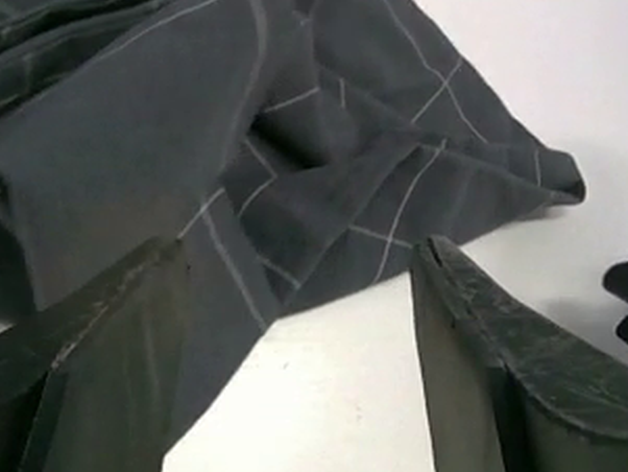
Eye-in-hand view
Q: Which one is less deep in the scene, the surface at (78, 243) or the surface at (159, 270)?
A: the surface at (159, 270)
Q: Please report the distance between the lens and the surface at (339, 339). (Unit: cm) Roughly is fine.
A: 36 cm
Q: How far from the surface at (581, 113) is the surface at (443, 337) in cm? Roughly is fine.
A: 45 cm
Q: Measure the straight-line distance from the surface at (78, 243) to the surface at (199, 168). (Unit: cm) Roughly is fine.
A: 5 cm
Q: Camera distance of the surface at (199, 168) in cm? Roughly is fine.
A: 26 cm
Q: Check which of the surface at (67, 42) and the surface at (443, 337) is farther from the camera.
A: the surface at (67, 42)
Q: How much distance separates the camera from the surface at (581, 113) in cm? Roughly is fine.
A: 53 cm
